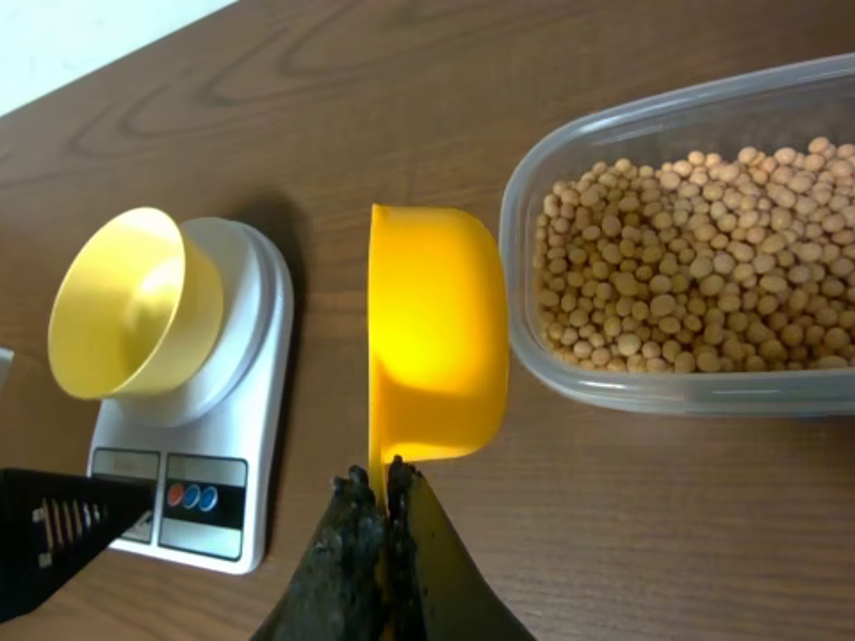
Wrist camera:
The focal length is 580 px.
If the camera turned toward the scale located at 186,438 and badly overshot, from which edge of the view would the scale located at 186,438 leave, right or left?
right
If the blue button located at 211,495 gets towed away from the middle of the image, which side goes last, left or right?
right
